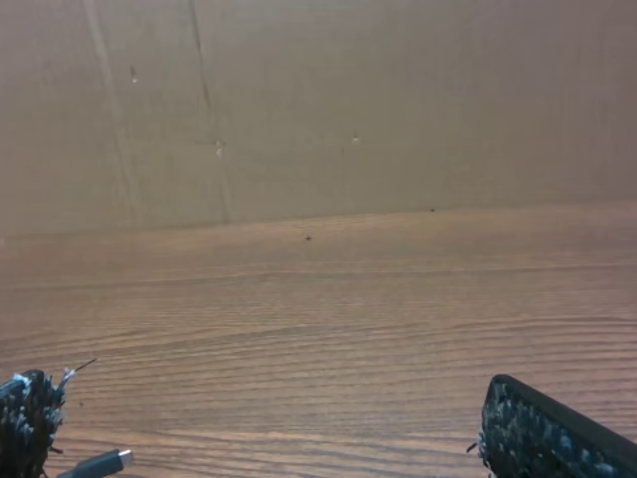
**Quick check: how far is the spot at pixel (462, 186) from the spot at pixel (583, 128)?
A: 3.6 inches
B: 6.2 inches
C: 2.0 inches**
B

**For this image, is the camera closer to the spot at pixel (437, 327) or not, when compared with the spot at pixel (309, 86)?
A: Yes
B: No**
A

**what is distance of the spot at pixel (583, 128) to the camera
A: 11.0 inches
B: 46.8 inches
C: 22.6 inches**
C

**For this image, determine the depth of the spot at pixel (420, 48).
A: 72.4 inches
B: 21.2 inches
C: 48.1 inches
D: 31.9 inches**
B

